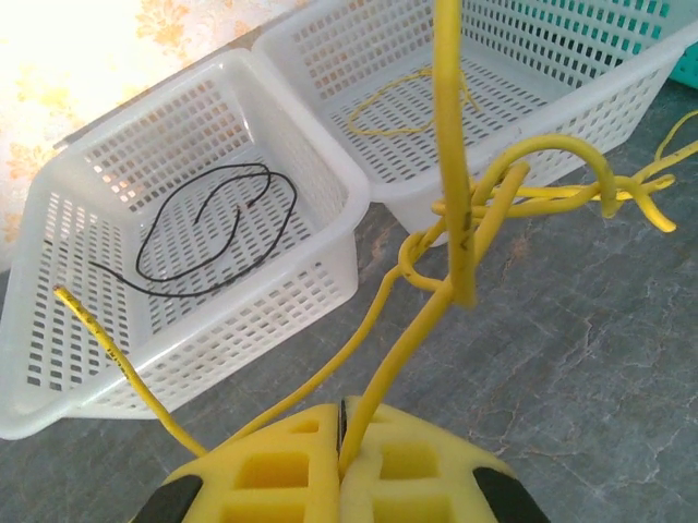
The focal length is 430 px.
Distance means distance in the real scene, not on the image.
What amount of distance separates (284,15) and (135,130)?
0.689ft

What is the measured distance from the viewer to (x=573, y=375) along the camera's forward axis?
253 millimetres

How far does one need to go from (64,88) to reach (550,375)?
1.749ft

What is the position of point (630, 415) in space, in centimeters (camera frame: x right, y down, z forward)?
(15.6, 8.3, 23.1)

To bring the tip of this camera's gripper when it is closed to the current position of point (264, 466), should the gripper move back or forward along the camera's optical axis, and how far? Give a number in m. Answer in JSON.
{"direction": "back", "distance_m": 0.023}

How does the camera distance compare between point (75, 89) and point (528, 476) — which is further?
point (75, 89)

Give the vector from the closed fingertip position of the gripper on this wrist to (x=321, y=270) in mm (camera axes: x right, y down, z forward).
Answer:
(-15, -30, 174)

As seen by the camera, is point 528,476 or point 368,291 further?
point 368,291

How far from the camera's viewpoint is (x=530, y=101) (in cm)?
40.5

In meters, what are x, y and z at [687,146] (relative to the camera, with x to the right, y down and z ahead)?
(0.257, -0.087, 0.317)

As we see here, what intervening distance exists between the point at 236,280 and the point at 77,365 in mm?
136

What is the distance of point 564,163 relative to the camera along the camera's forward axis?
319 mm

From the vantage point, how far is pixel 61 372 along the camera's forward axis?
0.29 meters

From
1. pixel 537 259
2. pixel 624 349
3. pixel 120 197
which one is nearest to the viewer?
pixel 624 349

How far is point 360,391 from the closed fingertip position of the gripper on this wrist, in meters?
0.21

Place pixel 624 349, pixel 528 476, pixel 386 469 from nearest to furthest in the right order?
pixel 386 469 → pixel 528 476 → pixel 624 349

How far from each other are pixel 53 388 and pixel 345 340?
0.20 meters

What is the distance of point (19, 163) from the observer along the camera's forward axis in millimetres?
487

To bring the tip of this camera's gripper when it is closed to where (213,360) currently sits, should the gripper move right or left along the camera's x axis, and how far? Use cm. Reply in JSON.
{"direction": "left", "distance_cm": 8.7}

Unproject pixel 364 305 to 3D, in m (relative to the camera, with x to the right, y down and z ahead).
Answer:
(0.016, 0.034, 0.334)

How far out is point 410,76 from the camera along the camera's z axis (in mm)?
502

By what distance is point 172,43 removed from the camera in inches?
18.19

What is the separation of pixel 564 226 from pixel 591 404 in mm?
135

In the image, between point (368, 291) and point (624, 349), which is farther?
point (368, 291)

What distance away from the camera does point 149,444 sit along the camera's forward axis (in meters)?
0.32

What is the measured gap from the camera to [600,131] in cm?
30.1

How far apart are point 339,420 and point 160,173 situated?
489 millimetres
